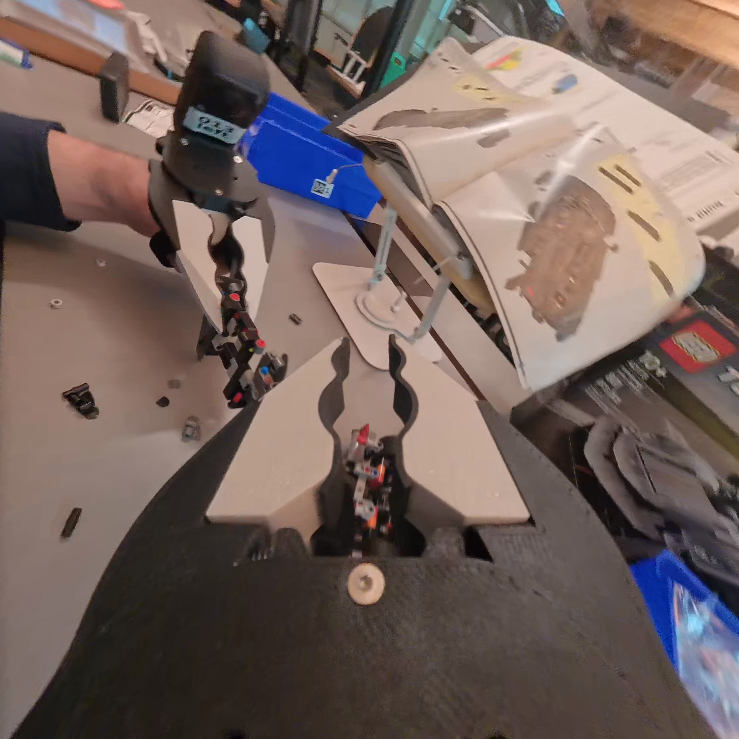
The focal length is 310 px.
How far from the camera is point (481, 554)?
6.2 centimetres

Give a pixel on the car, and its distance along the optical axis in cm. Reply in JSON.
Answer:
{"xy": [366, 472], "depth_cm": 27.5}

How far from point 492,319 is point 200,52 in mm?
1370

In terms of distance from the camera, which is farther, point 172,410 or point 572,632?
point 172,410

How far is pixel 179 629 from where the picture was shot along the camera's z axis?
0.044 meters

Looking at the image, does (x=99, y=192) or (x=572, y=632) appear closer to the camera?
(x=572, y=632)

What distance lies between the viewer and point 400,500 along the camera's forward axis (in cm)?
27.6

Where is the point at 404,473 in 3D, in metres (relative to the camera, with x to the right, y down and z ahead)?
(0.008, 0.024, 0.072)

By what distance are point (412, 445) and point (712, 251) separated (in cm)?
44.1

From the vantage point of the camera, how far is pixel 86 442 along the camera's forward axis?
0.225 metres

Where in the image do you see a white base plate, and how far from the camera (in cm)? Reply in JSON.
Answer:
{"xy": [360, 296], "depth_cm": 50.2}

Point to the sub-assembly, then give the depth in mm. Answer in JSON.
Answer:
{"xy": [239, 351], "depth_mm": 233}

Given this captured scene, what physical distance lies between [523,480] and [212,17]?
185.3 cm

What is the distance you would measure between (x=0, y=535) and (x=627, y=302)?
51.4cm

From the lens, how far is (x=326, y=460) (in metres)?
0.075

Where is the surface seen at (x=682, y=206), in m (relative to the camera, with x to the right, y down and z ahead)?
(0.312, -0.162, 0.309)

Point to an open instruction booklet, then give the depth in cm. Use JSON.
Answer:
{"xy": [560, 180], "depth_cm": 31.6}

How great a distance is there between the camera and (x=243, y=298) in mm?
248

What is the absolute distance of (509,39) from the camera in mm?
470

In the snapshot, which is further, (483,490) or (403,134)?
(403,134)

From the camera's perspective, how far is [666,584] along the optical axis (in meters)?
0.271
